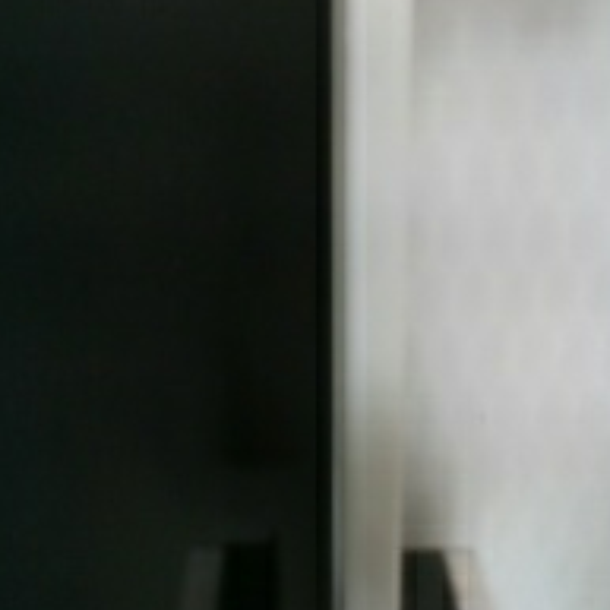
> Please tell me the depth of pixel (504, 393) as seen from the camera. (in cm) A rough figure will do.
Approximately 9 centimetres
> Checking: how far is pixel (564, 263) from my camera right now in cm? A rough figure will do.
Approximately 8 centimetres
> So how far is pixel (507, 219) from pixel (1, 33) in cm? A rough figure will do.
Approximately 8 centimetres
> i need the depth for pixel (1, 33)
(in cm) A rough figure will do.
Approximately 8 centimetres
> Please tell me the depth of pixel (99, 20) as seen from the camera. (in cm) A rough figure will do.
Approximately 8 centimetres
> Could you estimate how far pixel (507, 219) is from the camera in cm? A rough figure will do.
Approximately 8 centimetres
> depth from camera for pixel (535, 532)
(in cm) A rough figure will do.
Approximately 9 centimetres
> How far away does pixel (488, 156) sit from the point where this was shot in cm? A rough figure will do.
Approximately 8 centimetres
